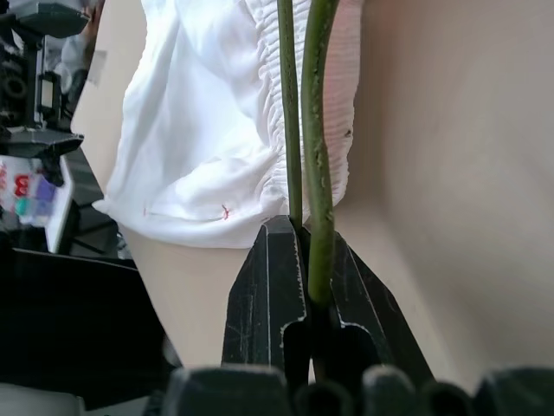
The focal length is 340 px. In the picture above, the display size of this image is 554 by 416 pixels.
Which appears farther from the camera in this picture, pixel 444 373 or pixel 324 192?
pixel 444 373

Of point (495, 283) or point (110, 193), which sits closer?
point (495, 283)

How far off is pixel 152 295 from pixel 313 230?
0.252 meters

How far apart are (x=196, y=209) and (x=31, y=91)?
5.83 inches

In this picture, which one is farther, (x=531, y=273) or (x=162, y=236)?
(x=162, y=236)

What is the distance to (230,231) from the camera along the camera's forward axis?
19.2 cm

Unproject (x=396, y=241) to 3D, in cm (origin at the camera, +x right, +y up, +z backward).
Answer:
(4.8, -1.3, -13.1)

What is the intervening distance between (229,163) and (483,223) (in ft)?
0.437

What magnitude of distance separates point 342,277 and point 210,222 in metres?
0.156

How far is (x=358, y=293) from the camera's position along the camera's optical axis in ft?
0.206

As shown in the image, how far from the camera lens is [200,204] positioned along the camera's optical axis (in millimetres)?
225

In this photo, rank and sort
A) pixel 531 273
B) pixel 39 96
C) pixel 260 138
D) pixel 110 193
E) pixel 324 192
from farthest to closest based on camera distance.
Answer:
pixel 110 193, pixel 39 96, pixel 260 138, pixel 531 273, pixel 324 192

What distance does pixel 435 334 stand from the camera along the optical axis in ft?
0.384

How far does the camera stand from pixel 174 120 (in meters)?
0.275

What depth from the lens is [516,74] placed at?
10.8 centimetres

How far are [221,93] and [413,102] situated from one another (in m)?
0.127

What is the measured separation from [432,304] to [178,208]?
18.1 centimetres

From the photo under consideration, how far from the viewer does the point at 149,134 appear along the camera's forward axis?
0.312 metres

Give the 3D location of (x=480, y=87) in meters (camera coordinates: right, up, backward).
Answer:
(0.071, 0.041, -0.115)

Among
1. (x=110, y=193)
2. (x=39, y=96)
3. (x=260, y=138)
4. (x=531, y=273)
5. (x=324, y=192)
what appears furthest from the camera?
(x=110, y=193)

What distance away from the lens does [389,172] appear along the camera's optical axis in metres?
0.135

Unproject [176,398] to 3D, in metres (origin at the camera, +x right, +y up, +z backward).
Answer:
(-0.013, -0.025, -0.045)

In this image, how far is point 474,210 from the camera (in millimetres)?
113
